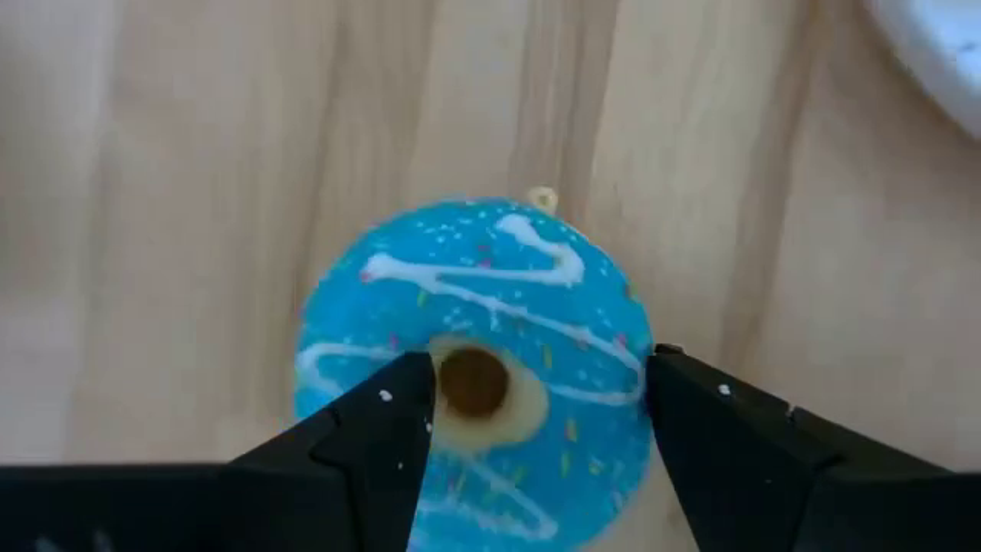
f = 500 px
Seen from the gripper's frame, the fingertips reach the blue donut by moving 13 millimeters left, 22 millimeters up and 2 millimeters back.
